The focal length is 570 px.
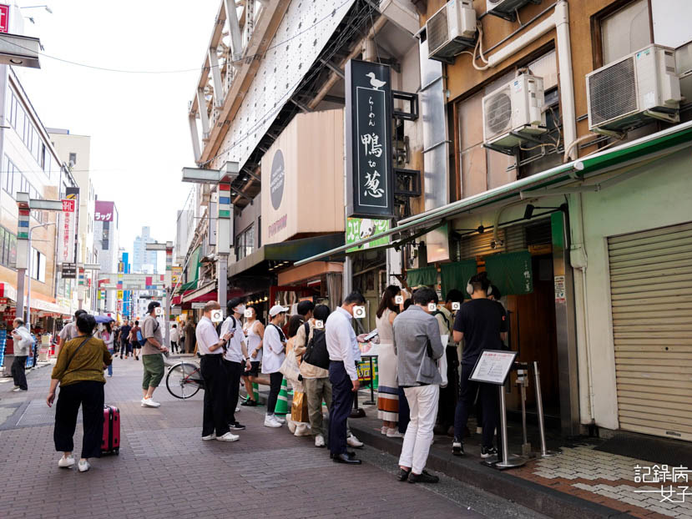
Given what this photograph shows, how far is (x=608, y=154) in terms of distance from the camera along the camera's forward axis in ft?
18.4

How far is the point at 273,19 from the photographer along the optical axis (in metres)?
22.3

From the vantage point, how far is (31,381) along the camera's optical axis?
1753 centimetres

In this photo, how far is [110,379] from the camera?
17992 millimetres

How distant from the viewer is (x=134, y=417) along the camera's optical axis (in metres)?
10.3

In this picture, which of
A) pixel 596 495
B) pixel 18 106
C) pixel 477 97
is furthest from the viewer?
pixel 18 106

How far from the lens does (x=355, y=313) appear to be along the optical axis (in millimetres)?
7401

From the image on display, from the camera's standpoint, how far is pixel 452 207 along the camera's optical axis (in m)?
7.60

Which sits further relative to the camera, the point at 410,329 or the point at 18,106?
the point at 18,106

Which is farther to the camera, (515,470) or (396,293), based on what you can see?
(396,293)

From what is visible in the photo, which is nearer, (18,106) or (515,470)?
(515,470)

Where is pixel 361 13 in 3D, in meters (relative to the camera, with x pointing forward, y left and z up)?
(13.94, -0.37, 6.00)

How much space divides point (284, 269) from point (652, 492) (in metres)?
16.0

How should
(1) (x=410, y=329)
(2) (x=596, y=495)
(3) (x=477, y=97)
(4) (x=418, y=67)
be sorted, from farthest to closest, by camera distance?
1. (4) (x=418, y=67)
2. (3) (x=477, y=97)
3. (1) (x=410, y=329)
4. (2) (x=596, y=495)

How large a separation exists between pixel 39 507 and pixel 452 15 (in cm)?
931

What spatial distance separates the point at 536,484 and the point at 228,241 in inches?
549

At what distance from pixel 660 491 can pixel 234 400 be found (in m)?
6.39

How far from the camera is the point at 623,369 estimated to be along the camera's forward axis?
7.02 m

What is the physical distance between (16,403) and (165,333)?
77.2ft

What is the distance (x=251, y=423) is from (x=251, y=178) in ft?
56.9

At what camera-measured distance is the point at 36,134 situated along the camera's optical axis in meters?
40.3

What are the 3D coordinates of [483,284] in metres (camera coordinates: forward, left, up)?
(6.91, -1.67, -0.31)

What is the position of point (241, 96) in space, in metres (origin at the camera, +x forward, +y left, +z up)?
(28.77, 5.23, 8.19)
